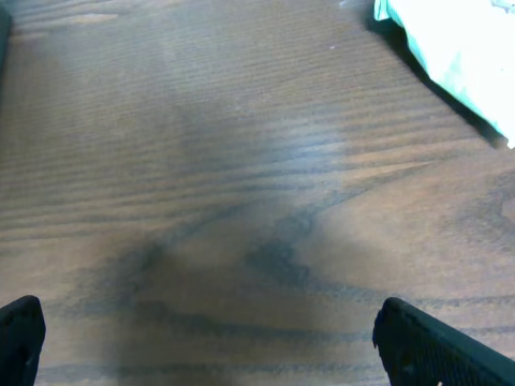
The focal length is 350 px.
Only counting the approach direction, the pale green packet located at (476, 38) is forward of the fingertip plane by 5.0in.
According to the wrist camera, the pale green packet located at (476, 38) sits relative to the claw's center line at 2.6in up.
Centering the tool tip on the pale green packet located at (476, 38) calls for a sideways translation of 5.6in right.
